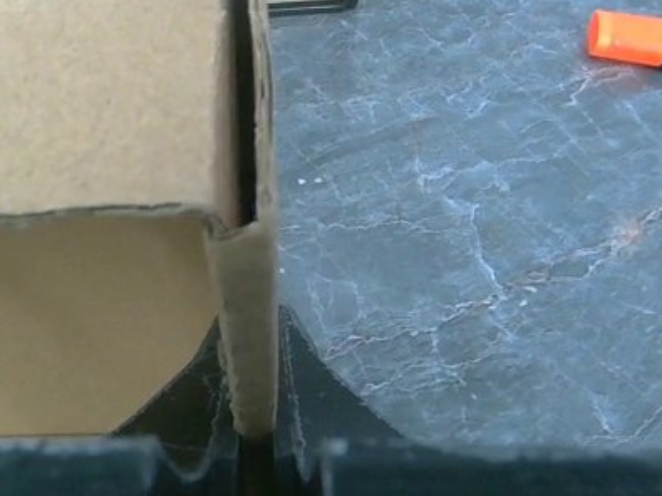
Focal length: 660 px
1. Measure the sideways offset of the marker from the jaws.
Right: 18.2 centimetres.
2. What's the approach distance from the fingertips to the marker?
About 18.0 centimetres.
